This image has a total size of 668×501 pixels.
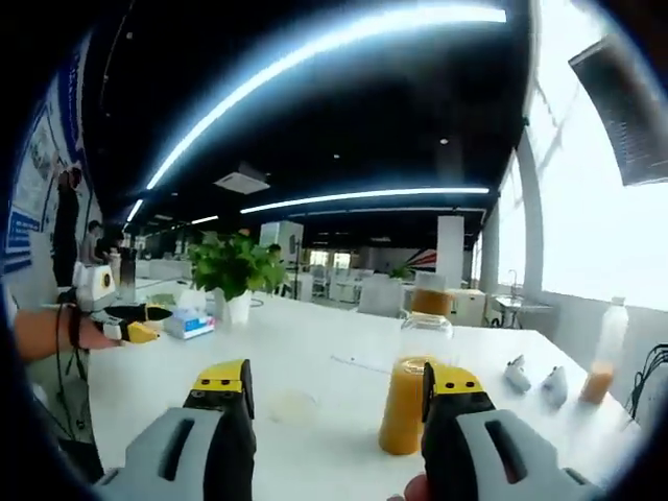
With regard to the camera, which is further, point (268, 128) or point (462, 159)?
point (462, 159)

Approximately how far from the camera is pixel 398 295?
8.111ft

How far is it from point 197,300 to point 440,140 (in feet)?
9.778

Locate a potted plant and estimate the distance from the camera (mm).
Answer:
[235,273], 654 mm

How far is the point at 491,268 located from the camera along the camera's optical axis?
13.129 ft

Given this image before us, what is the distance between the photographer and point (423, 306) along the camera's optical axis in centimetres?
21.6

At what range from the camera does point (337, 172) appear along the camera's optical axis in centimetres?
373.3

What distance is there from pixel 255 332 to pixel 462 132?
2972 millimetres

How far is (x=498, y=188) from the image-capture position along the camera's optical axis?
3291mm

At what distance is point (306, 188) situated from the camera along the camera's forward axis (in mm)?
4445

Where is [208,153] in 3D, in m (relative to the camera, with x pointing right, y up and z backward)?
(-2.294, 1.754, -2.930)

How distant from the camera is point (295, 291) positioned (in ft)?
14.523

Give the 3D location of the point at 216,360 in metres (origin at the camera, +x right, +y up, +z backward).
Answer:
(-0.291, -0.235, -0.405)

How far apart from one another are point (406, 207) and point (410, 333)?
513.6cm

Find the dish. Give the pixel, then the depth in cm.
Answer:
(292,405), 30.3 cm

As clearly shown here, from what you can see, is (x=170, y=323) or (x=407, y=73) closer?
(x=170, y=323)

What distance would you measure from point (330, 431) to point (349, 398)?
0.342 feet

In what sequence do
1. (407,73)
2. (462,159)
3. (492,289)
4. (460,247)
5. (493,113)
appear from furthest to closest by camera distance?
(460,247) → (492,289) → (462,159) → (493,113) → (407,73)

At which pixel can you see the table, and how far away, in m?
(313, 350), 0.581 m

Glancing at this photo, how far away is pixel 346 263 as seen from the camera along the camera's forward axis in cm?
544.4
